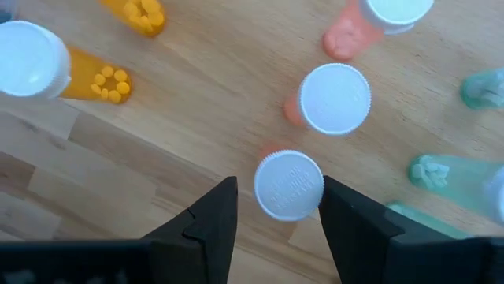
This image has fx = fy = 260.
Question: If a robot sorting these two by position mixed up its rule and ordered them left-to-right instead of right-to-left, which comes first, the pink bottle at pixel 372,19 or the white cap at pixel 289,178?
Answer: the white cap

Question: Placing cropped thumbnails of the pink bottle at pixel 372,19 and the white cap at pixel 289,178 side by side in their original left-to-right order, which would be at the left end, the pink bottle at pixel 372,19 or the white cap at pixel 289,178?
Answer: the white cap

Question: Scanning this photo from bottom to top, which of the pink bottle at pixel 372,19 or the white cap at pixel 289,178 do you reach last?
Answer: the pink bottle

